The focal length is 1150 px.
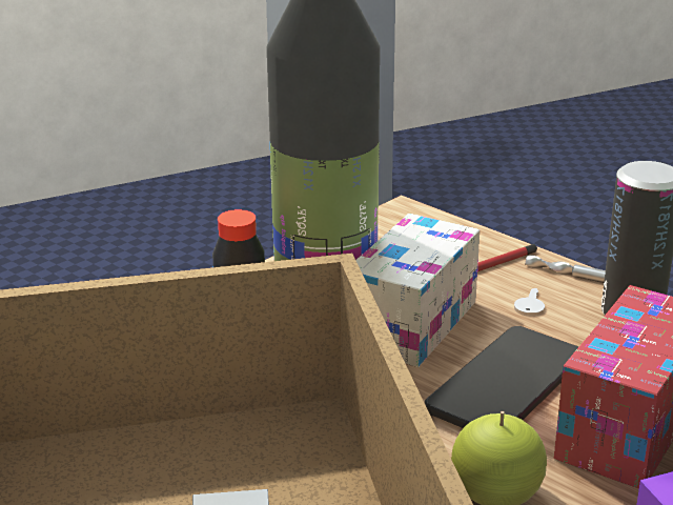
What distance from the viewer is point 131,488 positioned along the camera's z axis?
2.552 ft

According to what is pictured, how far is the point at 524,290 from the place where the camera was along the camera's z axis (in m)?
1.02

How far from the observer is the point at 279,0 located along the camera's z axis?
95.98 inches

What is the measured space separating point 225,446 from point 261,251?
17.6 cm

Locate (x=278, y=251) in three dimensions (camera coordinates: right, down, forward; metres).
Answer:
(-0.048, 0.000, 0.951)

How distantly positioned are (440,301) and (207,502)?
0.30m

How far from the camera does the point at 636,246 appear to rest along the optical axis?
922 mm

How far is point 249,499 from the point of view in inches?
27.44

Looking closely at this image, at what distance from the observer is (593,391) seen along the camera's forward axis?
0.76 metres

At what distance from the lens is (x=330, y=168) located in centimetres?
89.0

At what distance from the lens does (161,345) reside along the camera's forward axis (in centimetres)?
81.6

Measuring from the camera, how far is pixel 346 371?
2.743 ft

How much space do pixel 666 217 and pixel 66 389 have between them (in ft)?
1.57

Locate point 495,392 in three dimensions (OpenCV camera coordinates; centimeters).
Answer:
(12.0, 10.6, 86.4)

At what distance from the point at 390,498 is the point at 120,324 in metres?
0.23

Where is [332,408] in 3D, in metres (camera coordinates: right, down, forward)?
(-0.003, 0.117, 0.857)

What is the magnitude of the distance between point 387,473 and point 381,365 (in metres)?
0.07
